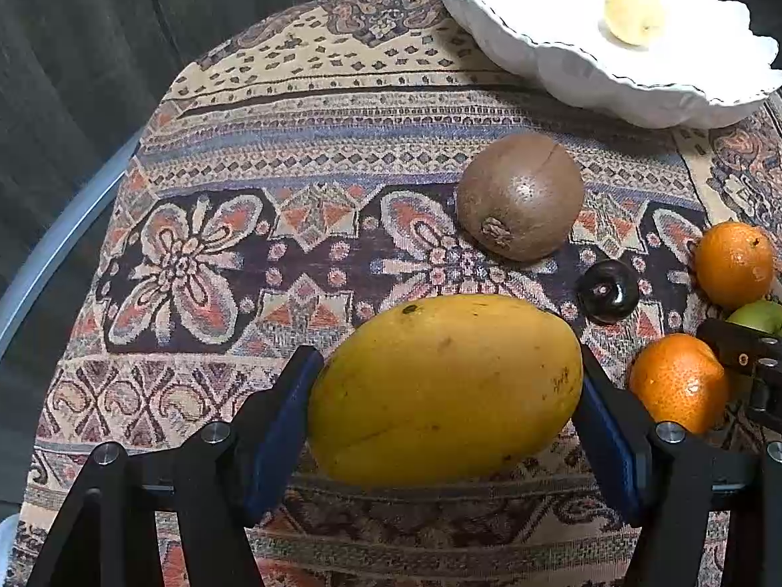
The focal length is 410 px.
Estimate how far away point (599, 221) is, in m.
0.213
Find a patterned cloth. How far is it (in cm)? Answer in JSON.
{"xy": [212, 164], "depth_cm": 22.7}
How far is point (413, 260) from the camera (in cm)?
19.7
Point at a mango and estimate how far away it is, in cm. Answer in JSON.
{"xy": [447, 389], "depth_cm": 8.6}
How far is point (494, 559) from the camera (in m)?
0.126
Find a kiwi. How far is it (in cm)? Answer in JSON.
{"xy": [520, 195], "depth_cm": 16.7}
